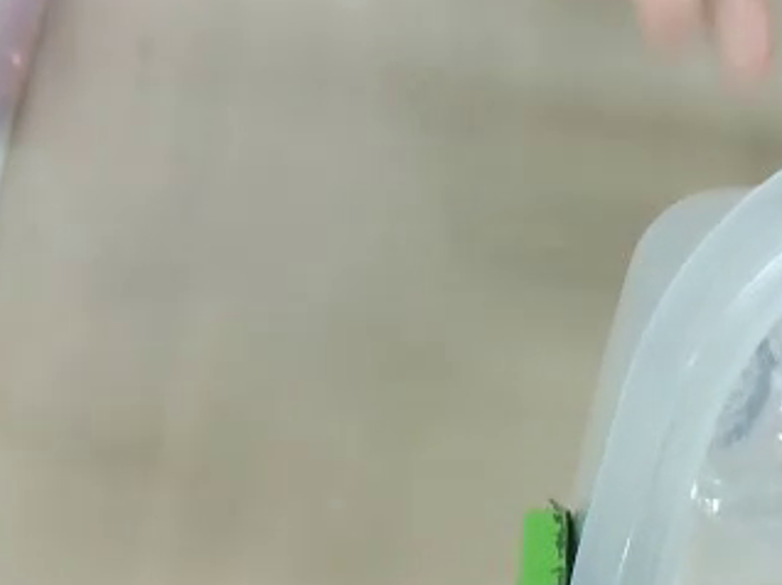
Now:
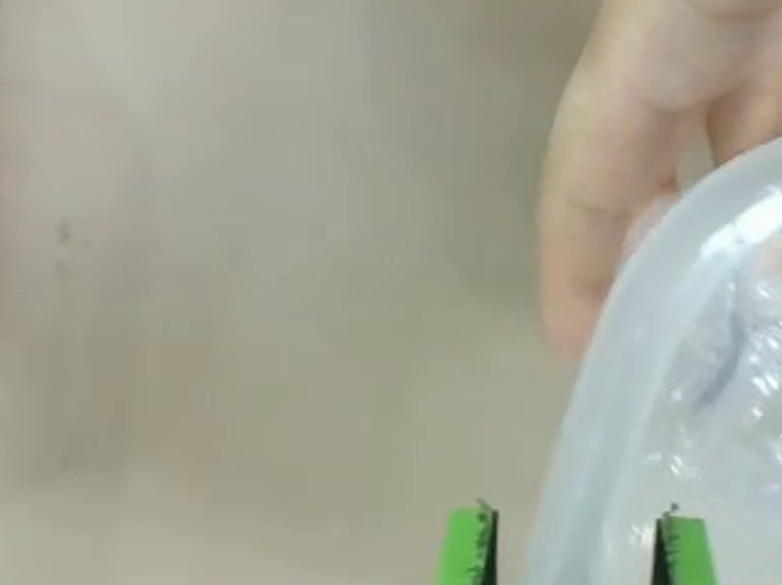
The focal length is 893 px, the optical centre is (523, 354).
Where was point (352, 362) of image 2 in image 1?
[425, 177]
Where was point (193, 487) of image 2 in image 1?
[255, 308]
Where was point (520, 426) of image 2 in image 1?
[587, 247]
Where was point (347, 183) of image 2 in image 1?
[427, 4]
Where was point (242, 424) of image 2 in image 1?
[310, 239]
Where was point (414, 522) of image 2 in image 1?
[479, 347]
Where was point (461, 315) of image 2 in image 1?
[532, 133]
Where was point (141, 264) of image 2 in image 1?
[221, 78]
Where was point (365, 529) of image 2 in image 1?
[429, 354]
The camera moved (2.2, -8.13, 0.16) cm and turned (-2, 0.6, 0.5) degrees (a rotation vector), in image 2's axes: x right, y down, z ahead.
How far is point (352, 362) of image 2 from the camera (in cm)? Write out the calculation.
Match in image 1: (425, 177)
Lens distortion: small
With the camera's turn undone = (425, 177) rotated by (2, -0.6, -0.5) degrees = (413, 145)
Disparity in y = 145 - 362 = -217 px
Pixels from centre = 145 - 354 = -209 px
Depth = (focal length × move down - pixels from centre × move ahead) / disparity = (893 × (-8.13) - (-209) × 0.16) / (-217) = (-7260.09 - (-33.44)) / (-217) = -7226.65 / (-217) = 33.3 cm
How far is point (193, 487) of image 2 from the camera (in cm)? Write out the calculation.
Match in image 1: (255, 308)
Lens distortion: too large to triangulate
Depth ≈ 33.4 cm
